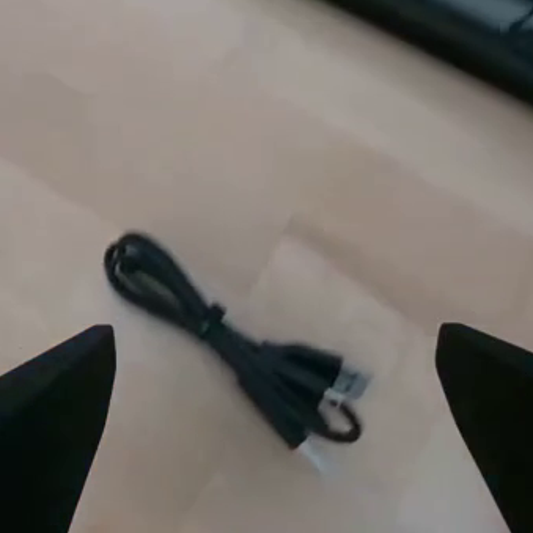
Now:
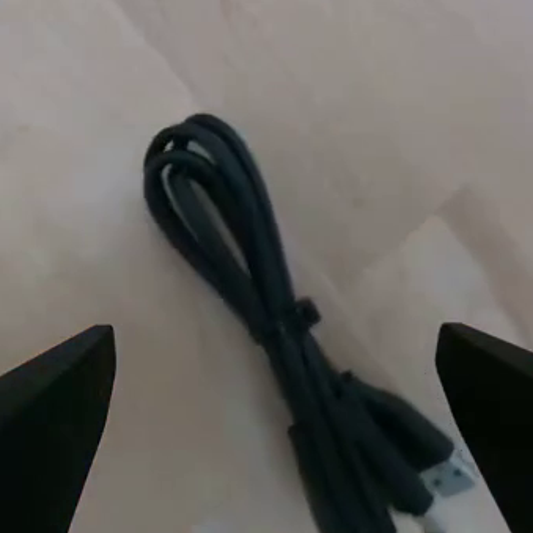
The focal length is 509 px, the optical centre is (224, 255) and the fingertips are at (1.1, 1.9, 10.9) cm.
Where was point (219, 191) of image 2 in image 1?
[146, 265]
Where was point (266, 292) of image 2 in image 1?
[194, 309]
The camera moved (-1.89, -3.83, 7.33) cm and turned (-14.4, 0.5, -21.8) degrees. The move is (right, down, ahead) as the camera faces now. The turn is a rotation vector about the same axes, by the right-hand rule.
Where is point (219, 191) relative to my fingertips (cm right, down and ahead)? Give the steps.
Same point in image 1: (146, 265)
Lens distortion: small
Without the rotation = (146, 265) rotated by (14.4, -0.5, 21.8) degrees = (165, 106)
Disparity in y = 106 - 191 = -85 px
Pixels from centre = 106 - 255 = -149 px
Depth = (focal length * move down - pixels from centre * move ahead) / disparity = (509 * (-3.83) - (-149) * 7.33) / (-85) = (-1949.47 - (-1092.17)) / (-85) = -857.3 / (-85) = 10.1 cm
Right of the camera = (x - centre x) * depth / focal length = (219 - 224) * 10.1 / 509 = -0.1 cm
Down from the camera = (y - centre y) * depth / focal length = (191 - 255) * 10.1 / 509 = -1.3 cm
From the fingertips = (right, down, depth) - fingertips = (-0.1, -1.3, 10.1) - (1.1, 1.9, 10.9) = (-1.2, -3.2, -0.8) cm
Between the fingers? no
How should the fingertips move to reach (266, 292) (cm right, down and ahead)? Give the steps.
Same point in image 1: (194, 309)
Lens distortion: small
Without the rotation = (194, 309) rotated by (14.4, -0.5, 21.8) degrees = (196, 167)
Disparity in y = 167 - 292 = -125 px
Pixels from centre = 167 - 255 = -88 px
Depth = (focal length * move down - pixels from centre * move ahead) / disparity = (509 * (-3.83) - (-88) * 7.33) / (-125) = (-1949.47 - (-645.04)) / (-125) = -1304.43 / (-125) = 10.4 cm
Right of the camera = (x - centre x) * depth / focal length = (266 - 224) * 10.4 / 509 = 0.9 cm
Down from the camera = (y - centre y) * depth / focal length = (292 - 255) * 10.4 / 509 = 0.8 cm
From the fingertips = (right, down, depth) - fingertips = (0.9, 0.8, 10.4) - (1.1, 1.9, 10.9) = (-0.2, -1.1, -0.5) cm
Between the fingers? maybe
